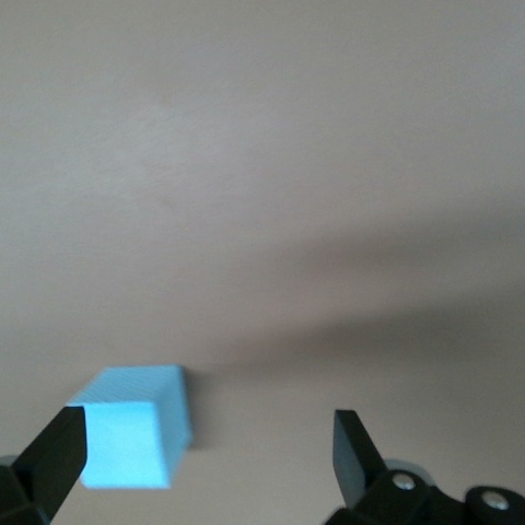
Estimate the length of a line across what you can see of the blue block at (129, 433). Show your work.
Real size ≈ 8.5 cm
Endpoints: (127, 366), (132, 488)
Apparent size = √((132 - 127)² + (488 - 366)²) = 122 px
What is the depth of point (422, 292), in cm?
28.6
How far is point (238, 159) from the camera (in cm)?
28.7
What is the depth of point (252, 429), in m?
0.319
